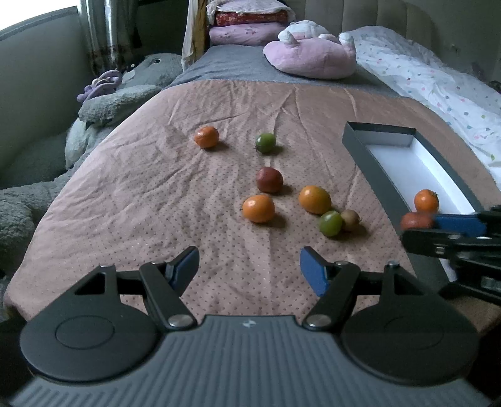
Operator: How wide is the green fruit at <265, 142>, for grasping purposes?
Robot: 1.3in
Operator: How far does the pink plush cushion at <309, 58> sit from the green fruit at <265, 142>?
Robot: 17.5in
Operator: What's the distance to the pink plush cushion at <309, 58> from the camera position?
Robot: 23.8in
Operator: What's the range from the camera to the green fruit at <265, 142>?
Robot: 14.1in
